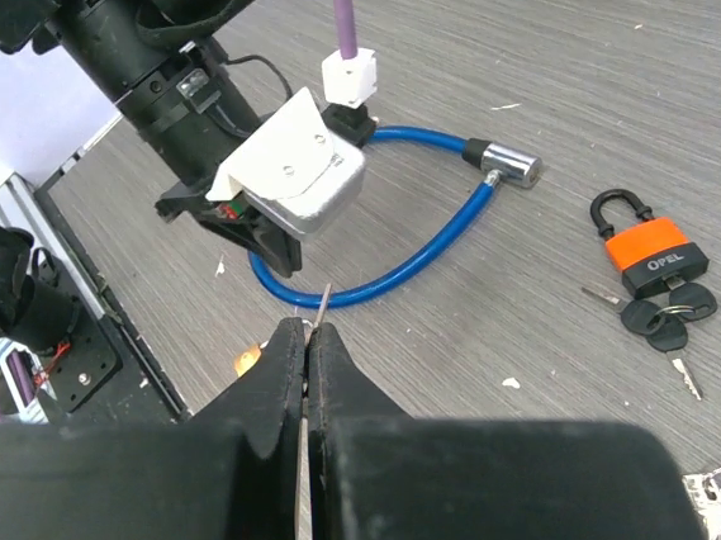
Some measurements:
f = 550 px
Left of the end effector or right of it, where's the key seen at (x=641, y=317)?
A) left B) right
B

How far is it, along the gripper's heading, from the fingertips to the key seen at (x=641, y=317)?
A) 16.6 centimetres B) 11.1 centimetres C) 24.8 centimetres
B

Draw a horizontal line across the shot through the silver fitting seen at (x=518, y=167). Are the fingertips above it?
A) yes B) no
B

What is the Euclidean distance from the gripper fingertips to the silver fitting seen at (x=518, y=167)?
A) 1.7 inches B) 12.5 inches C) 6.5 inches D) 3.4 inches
B

